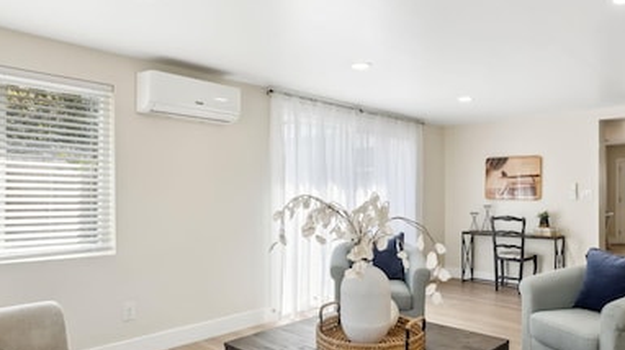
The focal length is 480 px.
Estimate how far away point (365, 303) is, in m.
2.076
